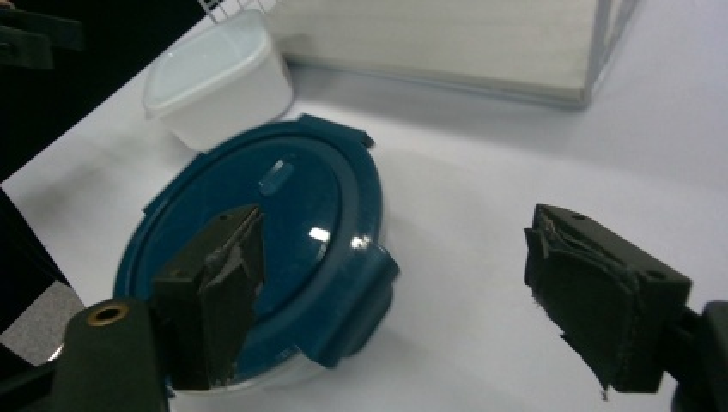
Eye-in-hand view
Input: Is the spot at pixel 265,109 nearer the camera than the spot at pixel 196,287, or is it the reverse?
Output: the spot at pixel 196,287
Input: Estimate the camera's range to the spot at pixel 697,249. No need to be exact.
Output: approximately 17cm
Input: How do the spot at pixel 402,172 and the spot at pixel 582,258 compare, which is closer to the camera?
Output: the spot at pixel 582,258
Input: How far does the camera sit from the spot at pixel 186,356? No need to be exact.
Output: approximately 7cm
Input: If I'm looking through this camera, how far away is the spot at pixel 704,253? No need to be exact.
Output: approximately 17cm
